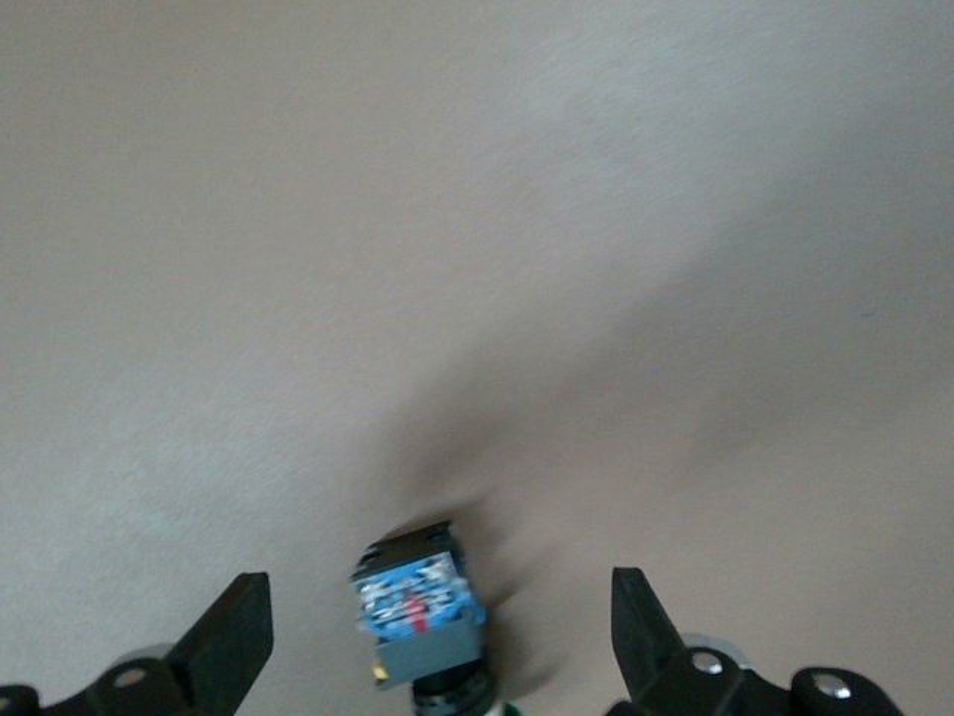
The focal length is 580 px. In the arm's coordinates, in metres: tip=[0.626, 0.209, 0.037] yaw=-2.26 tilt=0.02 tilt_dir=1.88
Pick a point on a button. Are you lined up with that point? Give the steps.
Button: at (422, 604)
Where the gripper would land: (452, 540)
Offset right in the picture ≈ -0.009 m
Offset up in the picture ≈ -0.018 m
Picture right, in the arm's axes = (cos(yaw), sin(yaw)) = (cos(-2.26), sin(-2.26)) = (-0.636, -0.772)
Picture up, in the arm's axes = (-sin(yaw), cos(yaw)) = (0.772, -0.636)
Move = offset right × picture right + offset up × picture up = -0.009 × (-0.636, -0.772) + (-0.018) × (0.772, -0.636) = (-0.008, 0.018) m
New position = tip + move = (0.626, 0.209) + (-0.008, 0.018) = (0.618, 0.227) m
Distance to move = √((-0.008)² + 0.018²) = 0.01970 m
Lined up (within 0.02 m)? 0.01970 < 0.02, so yes
